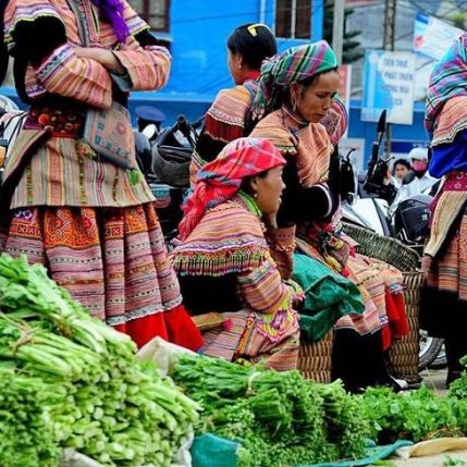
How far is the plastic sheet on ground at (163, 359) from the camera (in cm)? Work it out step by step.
Edges: (136, 352), (197, 354)
Actual size ≈ 21.7 cm
Size in pixels = √((197 - 136)² + (354 - 352)²) = 61 px
Focal length ≈ 2460 px
Depth = focal length × actual size / size in pixels = 2460 × 21.7 / 61 = 875.1 cm
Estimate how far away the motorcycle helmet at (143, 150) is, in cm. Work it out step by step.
Edges: (140, 132), (147, 176)
Actual size ≈ 28.5 cm
Size in pixels = √((147 - 140)² + (176 - 132)²) = 45 px
Depth = focal length × actual size / size in pixels = 2460 × 28.5 / 45 = 1558.0 cm
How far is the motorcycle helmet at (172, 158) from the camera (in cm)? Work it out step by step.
Edges: (170, 128), (170, 185)
Actual size ≈ 35.0 cm
Size in pixels = 185 - 128 = 57 px
Depth = focal length × actual size / size in pixels = 2460 × 35.0 / 57 = 1510.5 cm
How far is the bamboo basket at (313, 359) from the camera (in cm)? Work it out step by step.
Edges: (329, 331), (325, 383)
Actual size ≈ 26.2 cm
Size in pixels = √((329 - 325)² + (383 - 331)²) = 52 px
Depth = focal length × actual size / size in pixels = 2460 × 26.2 / 52 = 1239.5 cm
